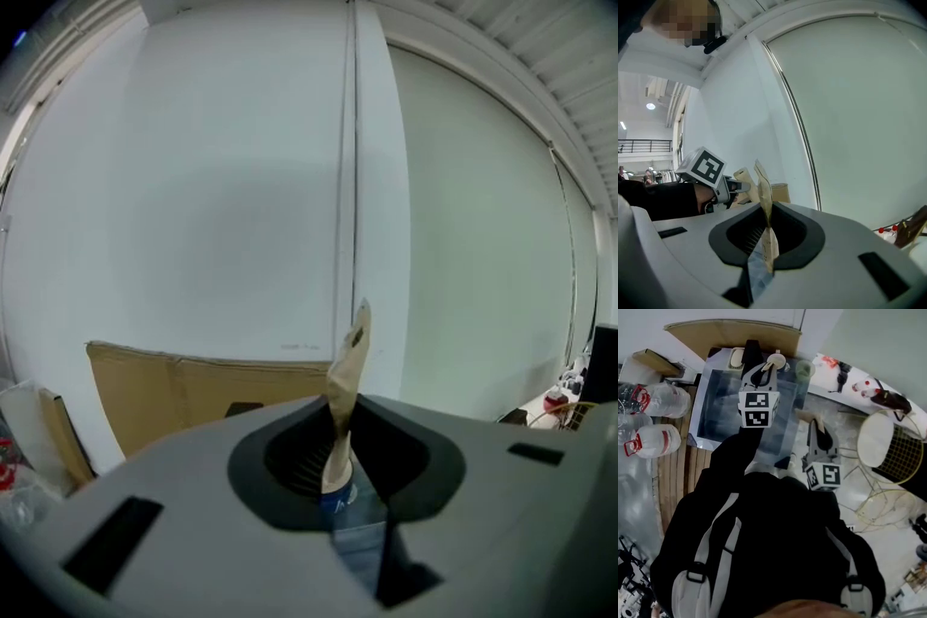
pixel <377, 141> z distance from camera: 10.3 inches.
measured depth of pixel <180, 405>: 11.6 inches.
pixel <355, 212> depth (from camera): 11.3 inches.
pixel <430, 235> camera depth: 18.2 inches.
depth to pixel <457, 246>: 18.4 inches.
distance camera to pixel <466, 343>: 19.7 inches.
